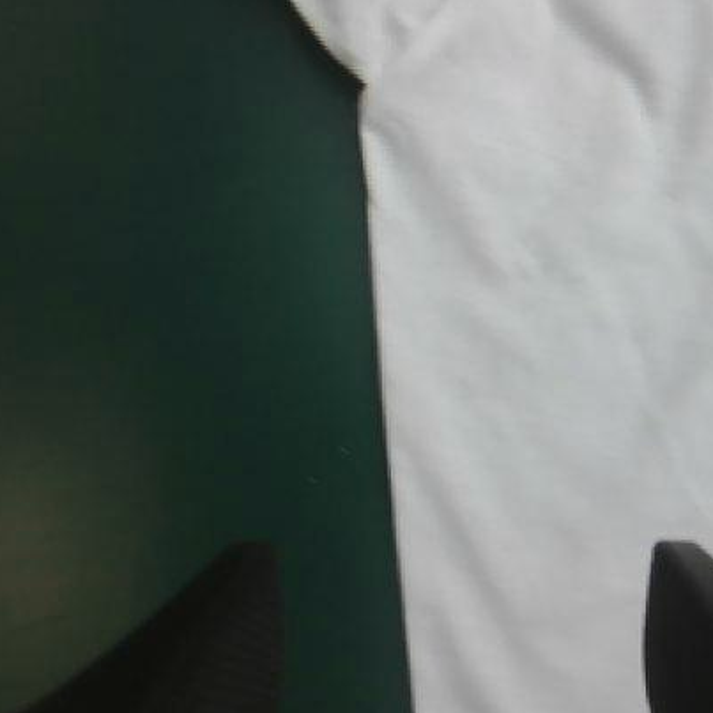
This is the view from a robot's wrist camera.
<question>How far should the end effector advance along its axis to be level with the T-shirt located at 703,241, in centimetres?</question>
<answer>17.6 cm</answer>
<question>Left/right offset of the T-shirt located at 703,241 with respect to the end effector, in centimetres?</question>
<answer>7.7 cm right</answer>
